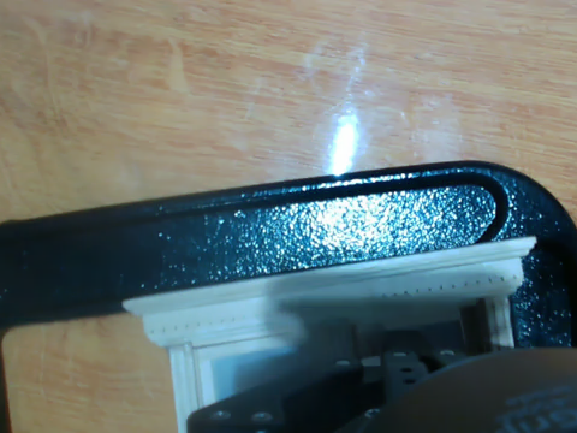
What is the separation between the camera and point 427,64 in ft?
0.803

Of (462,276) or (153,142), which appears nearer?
(462,276)

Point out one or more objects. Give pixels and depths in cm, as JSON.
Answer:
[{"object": "glossy black clamp bow", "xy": [278, 235], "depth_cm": 23.3}]

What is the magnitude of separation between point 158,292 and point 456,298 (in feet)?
0.409

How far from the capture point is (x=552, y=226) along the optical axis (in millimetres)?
224

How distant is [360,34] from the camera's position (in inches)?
9.72

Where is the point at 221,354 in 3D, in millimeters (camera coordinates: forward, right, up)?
(227, -28, -57)

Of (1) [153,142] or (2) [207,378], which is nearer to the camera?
(2) [207,378]

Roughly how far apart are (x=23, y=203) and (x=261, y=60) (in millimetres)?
127

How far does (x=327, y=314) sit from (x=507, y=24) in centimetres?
15.3

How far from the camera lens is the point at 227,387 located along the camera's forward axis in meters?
0.228

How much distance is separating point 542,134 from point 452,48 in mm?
56

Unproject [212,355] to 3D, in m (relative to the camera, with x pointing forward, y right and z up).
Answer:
(0.227, -0.032, -0.058)

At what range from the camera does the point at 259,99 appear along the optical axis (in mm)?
249

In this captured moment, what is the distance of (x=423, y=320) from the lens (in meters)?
0.221

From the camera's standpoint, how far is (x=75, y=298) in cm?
23.8

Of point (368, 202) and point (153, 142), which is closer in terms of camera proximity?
point (368, 202)

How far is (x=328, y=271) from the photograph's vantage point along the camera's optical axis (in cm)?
21.2
